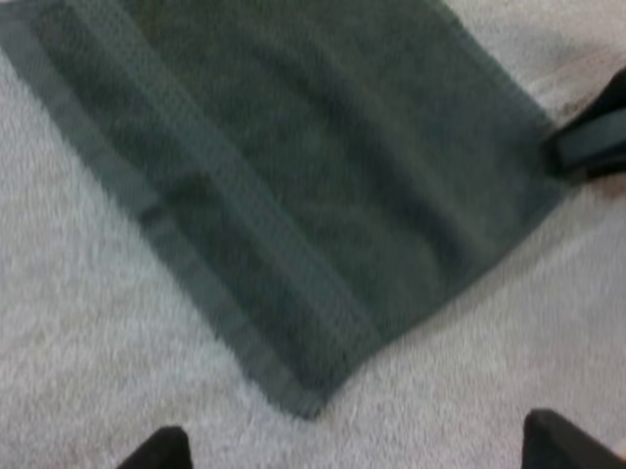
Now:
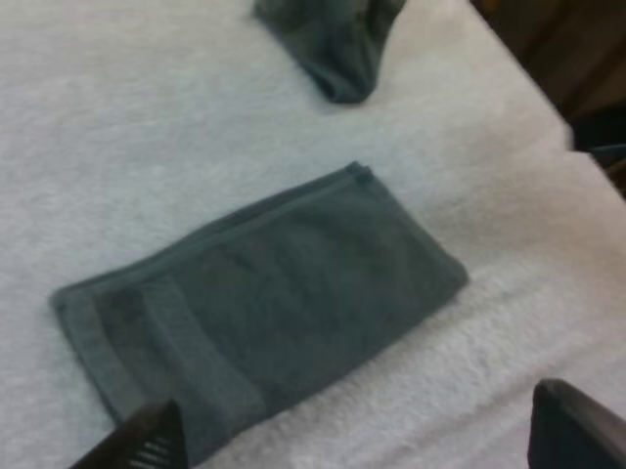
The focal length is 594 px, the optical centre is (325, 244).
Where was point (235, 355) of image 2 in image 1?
[232, 148]
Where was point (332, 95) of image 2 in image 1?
out of view
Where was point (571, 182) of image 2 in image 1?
out of view
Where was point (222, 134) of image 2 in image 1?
out of view
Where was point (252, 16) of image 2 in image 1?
out of view
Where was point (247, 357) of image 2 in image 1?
[247, 151]
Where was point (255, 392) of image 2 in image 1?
[258, 188]
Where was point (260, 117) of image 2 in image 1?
out of view
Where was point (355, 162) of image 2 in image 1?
out of view
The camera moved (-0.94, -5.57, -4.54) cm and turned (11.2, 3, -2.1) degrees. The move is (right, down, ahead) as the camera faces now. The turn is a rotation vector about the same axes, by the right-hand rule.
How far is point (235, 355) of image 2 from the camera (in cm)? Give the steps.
In image 1: (232, 148)
Lens distortion: small
Without the rotation = (232, 148) rotated by (-11.2, -3, 2.1) degrees = (203, 261)
Disparity in y = 261 − 355 = -94 px
Pixels from centre = 261 − 244 = 17 px
Depth = (focal length × move down − pixels from centre × move ahead) / disparity = (594 × (-5.57) − 17 × (-4.54)) / (-94) = (-3308.58 − (-77.18)) / (-94) = -3231.4 / (-94) = 34.4 cm
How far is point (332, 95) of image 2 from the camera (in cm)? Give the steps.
In image 1: out of view, so can't triangulate
Estimated depth ≈ 49.5 cm
